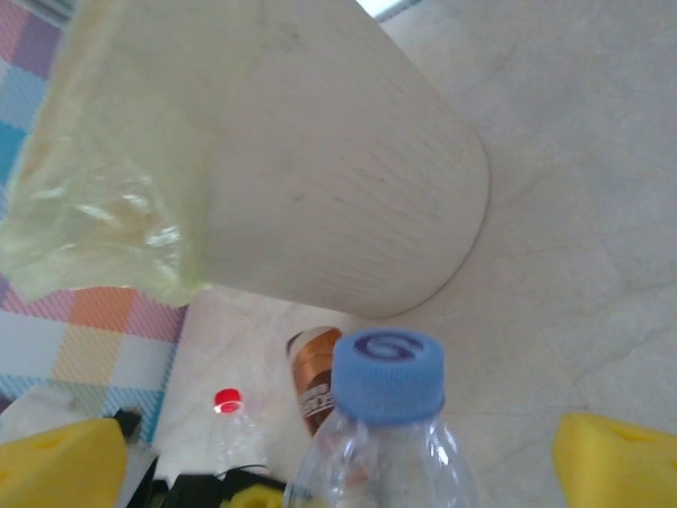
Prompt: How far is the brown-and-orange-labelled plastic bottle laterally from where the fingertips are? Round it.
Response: About 2 centimeters to the left, I think.

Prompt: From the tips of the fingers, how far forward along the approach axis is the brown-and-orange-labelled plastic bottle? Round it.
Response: The brown-and-orange-labelled plastic bottle: 26 centimeters.

